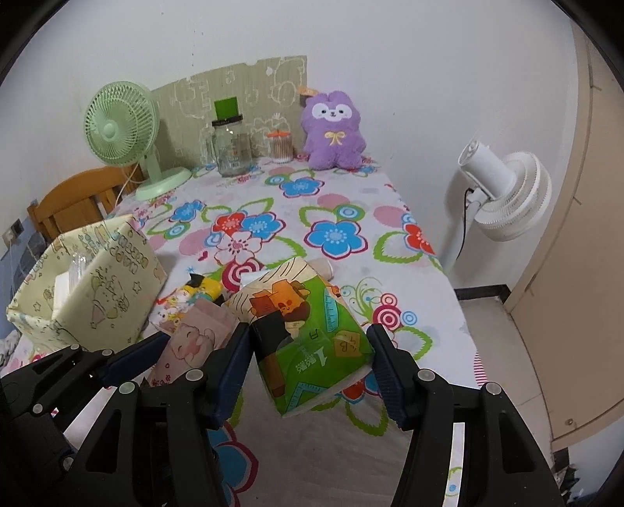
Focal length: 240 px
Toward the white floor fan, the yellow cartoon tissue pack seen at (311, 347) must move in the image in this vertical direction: up.
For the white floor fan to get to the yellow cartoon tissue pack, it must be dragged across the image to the left.
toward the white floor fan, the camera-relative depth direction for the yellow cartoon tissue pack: farther
